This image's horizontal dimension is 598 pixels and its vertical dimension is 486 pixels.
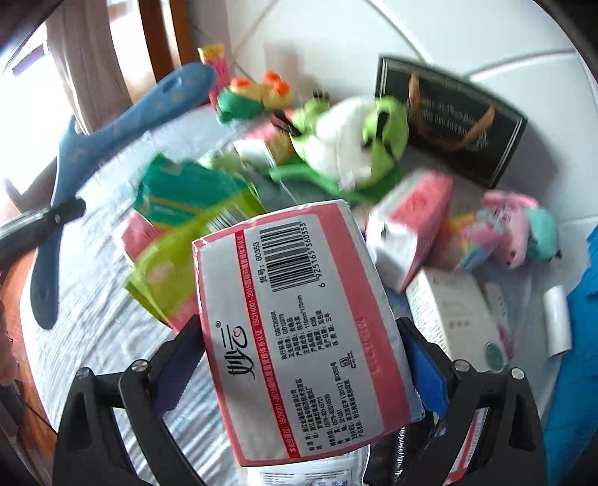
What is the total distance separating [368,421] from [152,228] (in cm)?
26.2

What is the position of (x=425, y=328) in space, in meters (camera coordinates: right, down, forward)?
(0.107, 0.064, 0.166)

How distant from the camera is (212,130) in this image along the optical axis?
454mm

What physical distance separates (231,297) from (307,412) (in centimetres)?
5.4

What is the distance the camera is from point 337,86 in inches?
17.63

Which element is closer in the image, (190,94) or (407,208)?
(190,94)

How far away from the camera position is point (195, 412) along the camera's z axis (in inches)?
6.35

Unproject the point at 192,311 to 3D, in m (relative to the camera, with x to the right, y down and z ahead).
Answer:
(-0.090, 0.049, 0.174)

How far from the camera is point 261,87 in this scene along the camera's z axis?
42.5 centimetres

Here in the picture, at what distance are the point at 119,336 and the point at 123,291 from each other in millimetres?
63

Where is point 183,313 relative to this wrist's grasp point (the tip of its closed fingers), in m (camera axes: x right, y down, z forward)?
(-0.099, 0.015, 0.043)

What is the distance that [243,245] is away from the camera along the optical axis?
0.097 m

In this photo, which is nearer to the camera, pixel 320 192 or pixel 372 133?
pixel 372 133

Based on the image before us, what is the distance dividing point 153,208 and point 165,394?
212mm

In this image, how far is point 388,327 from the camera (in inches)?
3.25

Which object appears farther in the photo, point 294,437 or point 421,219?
point 421,219

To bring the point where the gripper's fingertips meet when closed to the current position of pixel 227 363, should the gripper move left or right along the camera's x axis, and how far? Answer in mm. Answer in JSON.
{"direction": "left", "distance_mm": 29}

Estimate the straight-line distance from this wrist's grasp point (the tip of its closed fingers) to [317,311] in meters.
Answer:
0.047

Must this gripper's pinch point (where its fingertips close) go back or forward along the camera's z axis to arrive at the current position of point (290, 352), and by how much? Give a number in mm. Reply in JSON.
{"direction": "back", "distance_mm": 50}

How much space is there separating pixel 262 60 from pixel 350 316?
0.695m

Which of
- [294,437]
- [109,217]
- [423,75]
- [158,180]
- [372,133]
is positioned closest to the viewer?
[294,437]

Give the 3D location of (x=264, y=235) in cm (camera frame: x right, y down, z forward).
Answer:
(-1.5, -0.8, 9.8)

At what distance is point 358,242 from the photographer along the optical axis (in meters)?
0.097

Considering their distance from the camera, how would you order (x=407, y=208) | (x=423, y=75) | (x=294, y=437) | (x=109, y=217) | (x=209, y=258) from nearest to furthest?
1. (x=294, y=437)
2. (x=209, y=258)
3. (x=407, y=208)
4. (x=423, y=75)
5. (x=109, y=217)

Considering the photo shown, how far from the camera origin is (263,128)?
31.9 centimetres

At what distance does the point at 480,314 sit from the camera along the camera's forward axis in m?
0.155
